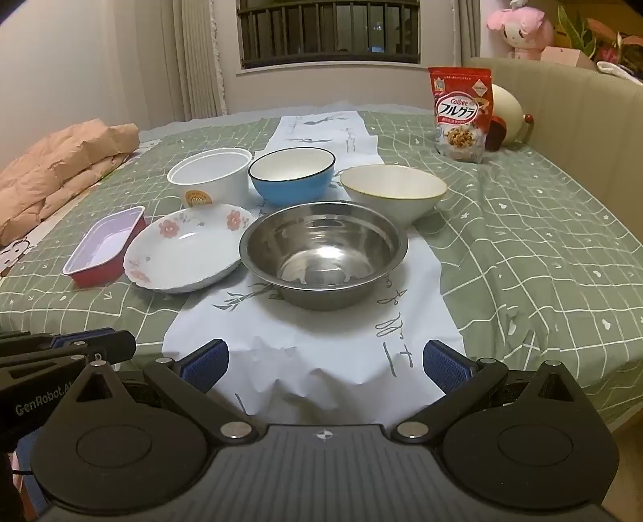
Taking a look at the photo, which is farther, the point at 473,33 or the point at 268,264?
the point at 473,33

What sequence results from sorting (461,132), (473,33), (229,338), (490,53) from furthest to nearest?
(473,33) → (490,53) → (461,132) → (229,338)

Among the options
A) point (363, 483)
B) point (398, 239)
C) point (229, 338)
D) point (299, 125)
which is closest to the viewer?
point (363, 483)

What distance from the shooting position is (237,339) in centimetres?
25.5

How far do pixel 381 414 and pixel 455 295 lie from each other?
0.481 feet

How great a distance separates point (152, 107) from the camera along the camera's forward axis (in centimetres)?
167.8

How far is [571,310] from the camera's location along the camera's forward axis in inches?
10.12

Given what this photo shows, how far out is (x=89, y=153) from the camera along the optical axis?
0.700 m

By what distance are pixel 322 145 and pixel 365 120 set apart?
0.402 metres

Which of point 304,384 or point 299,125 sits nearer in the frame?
point 304,384

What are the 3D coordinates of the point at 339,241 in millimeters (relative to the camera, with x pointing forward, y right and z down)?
(364, 17, -37)

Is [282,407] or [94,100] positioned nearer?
[282,407]

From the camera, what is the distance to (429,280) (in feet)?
0.993

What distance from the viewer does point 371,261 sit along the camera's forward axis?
1.108 feet

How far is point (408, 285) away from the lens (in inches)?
11.50

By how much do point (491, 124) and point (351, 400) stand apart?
0.790 m

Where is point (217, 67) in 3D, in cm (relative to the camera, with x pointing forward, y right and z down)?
(183.2, -84.4, -159.4)

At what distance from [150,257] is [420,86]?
7.447 feet

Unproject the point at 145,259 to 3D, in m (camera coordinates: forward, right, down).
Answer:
(0.363, -0.250, -0.017)

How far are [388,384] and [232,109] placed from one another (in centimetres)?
245.5

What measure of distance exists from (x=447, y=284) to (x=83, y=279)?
1.538ft

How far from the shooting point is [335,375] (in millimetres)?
228

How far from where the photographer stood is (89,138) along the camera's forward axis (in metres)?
0.685
